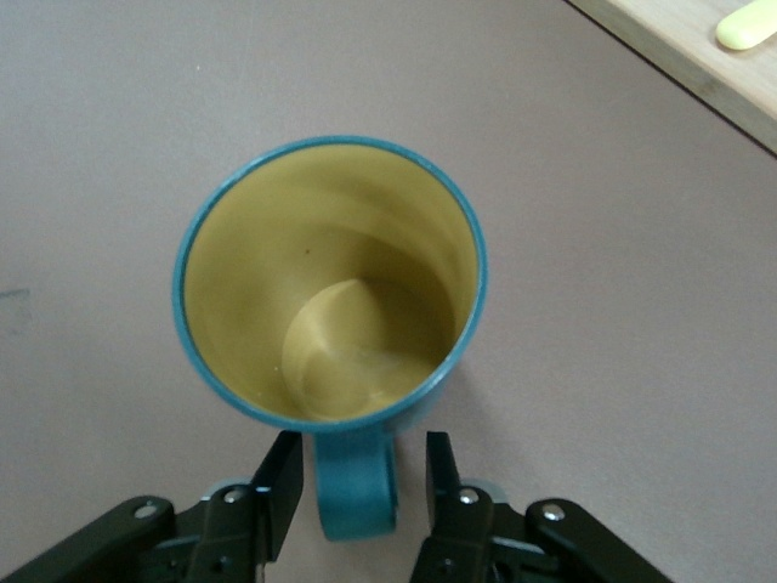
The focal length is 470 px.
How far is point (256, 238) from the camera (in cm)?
15.2
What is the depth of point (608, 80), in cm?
26.4
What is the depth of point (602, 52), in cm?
27.1
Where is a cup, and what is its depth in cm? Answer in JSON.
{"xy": [328, 278], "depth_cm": 21.2}
